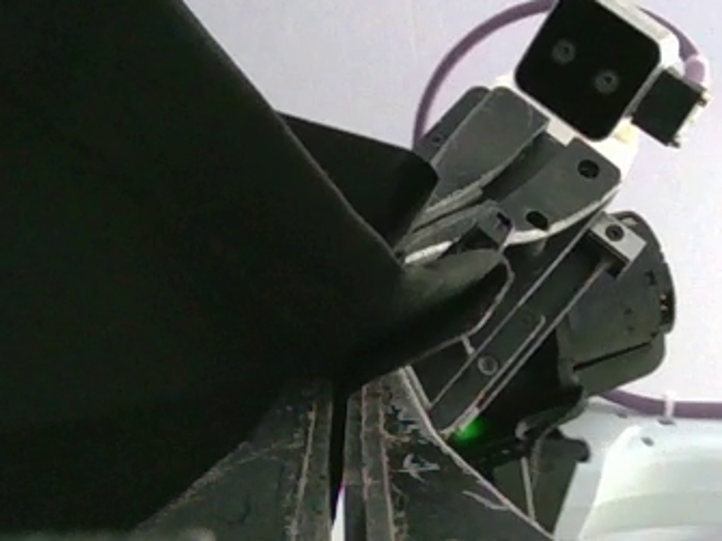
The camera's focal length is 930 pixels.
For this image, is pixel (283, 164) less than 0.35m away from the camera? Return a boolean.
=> true
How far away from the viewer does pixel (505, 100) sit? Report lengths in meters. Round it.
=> 0.30m
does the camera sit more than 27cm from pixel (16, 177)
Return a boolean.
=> false
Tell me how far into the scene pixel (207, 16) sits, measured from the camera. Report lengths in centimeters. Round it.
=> 63cm
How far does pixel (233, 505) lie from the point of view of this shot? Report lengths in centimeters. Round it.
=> 9cm
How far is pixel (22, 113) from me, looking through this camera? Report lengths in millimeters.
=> 157mm
